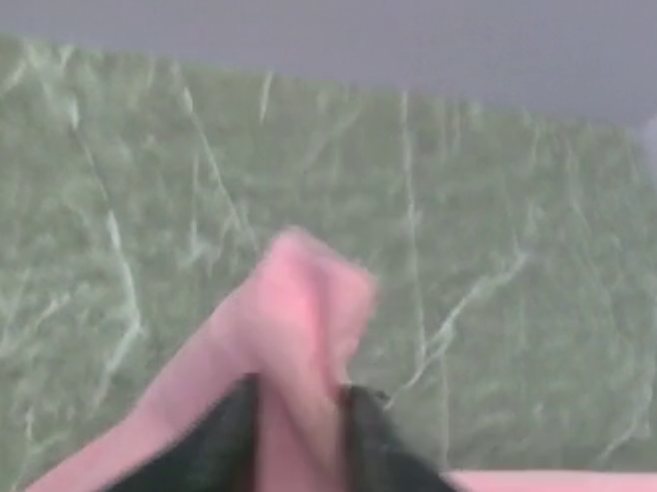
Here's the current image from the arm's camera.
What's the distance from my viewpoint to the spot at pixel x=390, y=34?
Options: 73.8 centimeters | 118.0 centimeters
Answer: 73.8 centimeters
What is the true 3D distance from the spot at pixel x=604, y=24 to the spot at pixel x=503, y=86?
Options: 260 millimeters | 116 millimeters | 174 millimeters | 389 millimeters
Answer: 116 millimeters
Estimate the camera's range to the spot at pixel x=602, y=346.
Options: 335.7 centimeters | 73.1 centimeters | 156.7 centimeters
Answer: 73.1 centimeters
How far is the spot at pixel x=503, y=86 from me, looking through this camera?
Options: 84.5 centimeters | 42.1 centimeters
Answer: 84.5 centimeters
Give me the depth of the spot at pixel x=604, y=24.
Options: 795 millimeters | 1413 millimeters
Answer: 795 millimeters
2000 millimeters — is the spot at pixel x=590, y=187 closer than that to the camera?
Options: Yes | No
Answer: Yes
